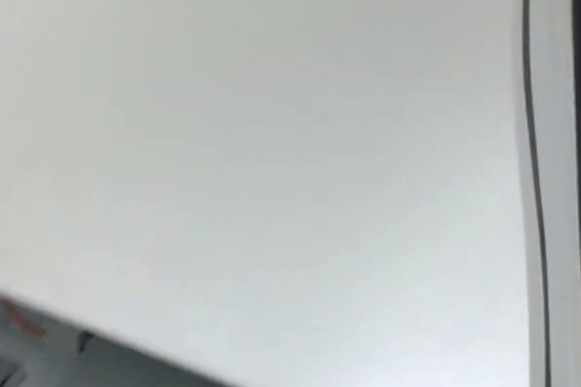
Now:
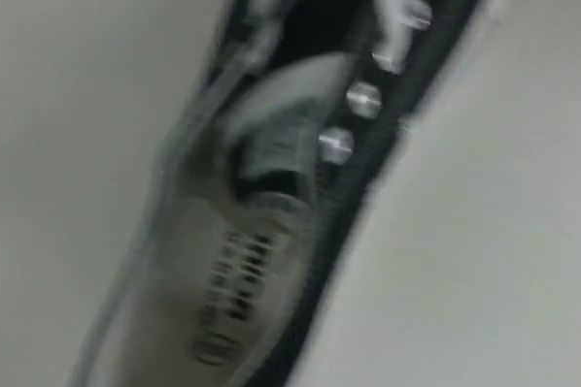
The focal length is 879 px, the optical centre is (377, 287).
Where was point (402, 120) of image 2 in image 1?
out of view
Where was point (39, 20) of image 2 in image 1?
out of view
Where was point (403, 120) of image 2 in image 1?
out of view
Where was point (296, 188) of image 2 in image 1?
out of view
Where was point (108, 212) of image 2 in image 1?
out of view
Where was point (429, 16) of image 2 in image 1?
out of view
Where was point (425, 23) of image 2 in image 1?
out of view
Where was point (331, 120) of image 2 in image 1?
out of view
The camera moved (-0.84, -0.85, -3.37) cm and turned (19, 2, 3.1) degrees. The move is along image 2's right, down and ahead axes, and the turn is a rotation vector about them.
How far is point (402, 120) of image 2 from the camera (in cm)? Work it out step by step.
Match in image 1: out of view, so can't triangulate
Estimated depth ≈ 25.9 cm
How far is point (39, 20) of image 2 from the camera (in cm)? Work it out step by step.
Match in image 1: out of view, so can't triangulate
Estimated depth ≈ 35.3 cm
